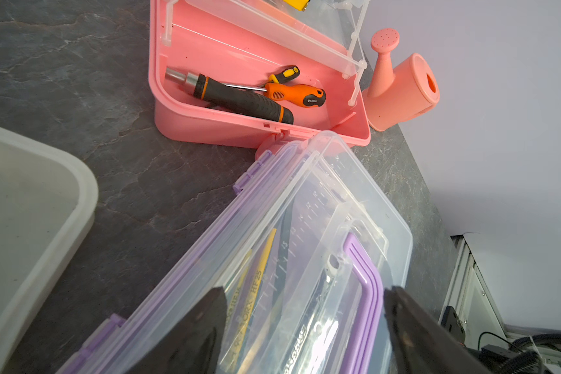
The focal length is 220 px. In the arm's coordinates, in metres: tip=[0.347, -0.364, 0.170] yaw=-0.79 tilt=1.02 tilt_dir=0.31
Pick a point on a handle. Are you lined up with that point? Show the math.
Handle: pixel (245, 102)
Going straight down, the gripper lands at: (207, 285)
Offset right in the image ≈ 0.006 m
Offset up in the image ≈ 0.181 m
Image right, in the arm's axes = (cos(yaw), sin(yaw)) = (cos(-0.79), sin(-0.79)) = (0.704, -0.710)
Image up, in the arm's axes = (-sin(yaw), cos(yaw)) = (0.710, 0.704)
Move = offset right · image right + offset up · image up = 0.006 · (0.704, -0.710) + 0.181 · (0.710, 0.704) = (0.133, 0.123) m
New position = tip + move = (0.347, -0.364) + (0.133, 0.123) = (0.480, -0.241) m
Length of the move = √(0.133² + 0.123²) = 0.181 m
Lined up (within 0.02 m)? 0.181 ≥ 0.02, so no
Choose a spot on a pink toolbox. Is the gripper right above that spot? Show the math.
Pink toolbox: pixel (213, 48)
Going straight down, the gripper lands at: (207, 285)
Offset right in the image ≈ -0.035 m (measured in the arm's xy plane; from this camera angle, the point appears right of the landing spot)
Offset up in the image ≈ 0.259 m
Image right, in the arm's axes = (cos(yaw), sin(yaw)) = (cos(-0.79), sin(-0.79)) = (0.704, -0.710)
Image up, in the arm's axes = (-sin(yaw), cos(yaw)) = (0.710, 0.704)
Move = offset right · image right + offset up · image up = -0.035 · (0.704, -0.710) + 0.259 · (0.710, 0.704) = (0.159, 0.207) m
New position = tip + move = (0.347, -0.364) + (0.159, 0.207) = (0.506, -0.157) m
Length of the move = √(0.159² + 0.207²) = 0.261 m
Lined up (within 0.02 m)? 0.261 ≥ 0.02, so no
